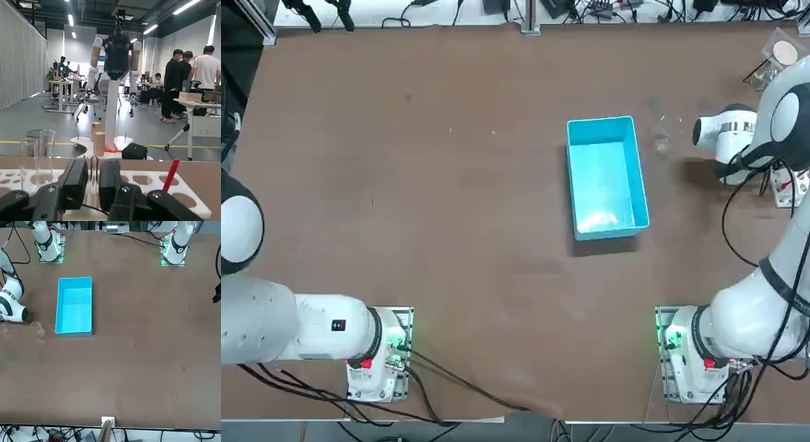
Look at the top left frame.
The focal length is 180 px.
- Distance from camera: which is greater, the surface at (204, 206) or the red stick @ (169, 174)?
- It's the surface at (204, 206).
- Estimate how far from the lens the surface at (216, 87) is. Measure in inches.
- 97.2 inches, roughly.
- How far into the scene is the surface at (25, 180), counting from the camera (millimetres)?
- 171 millimetres from the camera.
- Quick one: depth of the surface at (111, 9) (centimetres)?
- That's 687.1 centimetres.
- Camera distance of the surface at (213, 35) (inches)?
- The surface at (213, 35) sits about 221.2 inches away.
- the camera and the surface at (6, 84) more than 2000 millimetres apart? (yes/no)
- Yes.
